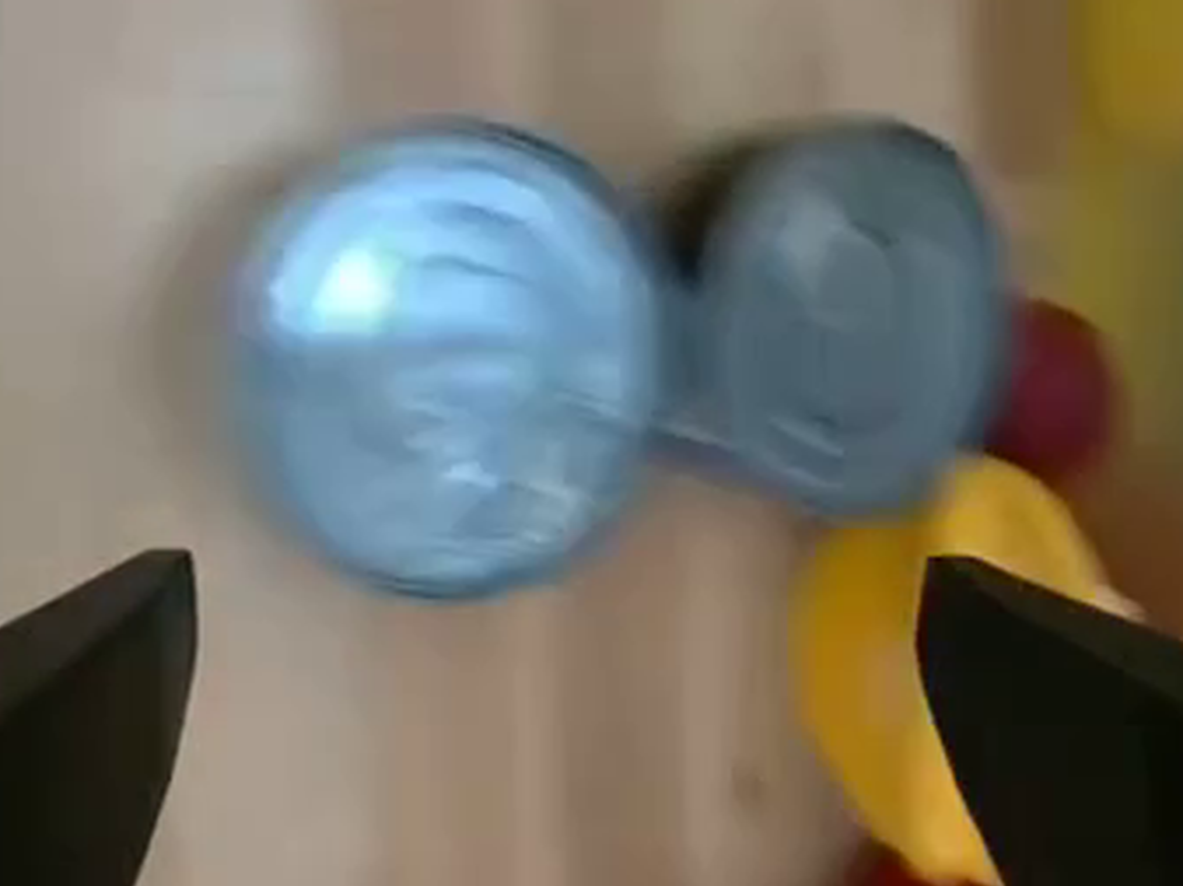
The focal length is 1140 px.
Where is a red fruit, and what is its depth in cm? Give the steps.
Position in the image: (1055, 407)
Edge pixels: (1040, 473), (1081, 321)
Size in pixels = √((1081 − 1040)² + (473 − 321)²) = 157 px
Physical size ≈ 3.8 cm
Depth = focal length × physical size / size in pixels = 1140 × 3.8 / 157 = 27.6 cm
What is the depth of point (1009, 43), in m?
0.296
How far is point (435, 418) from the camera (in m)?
0.206
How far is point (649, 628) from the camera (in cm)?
27.0
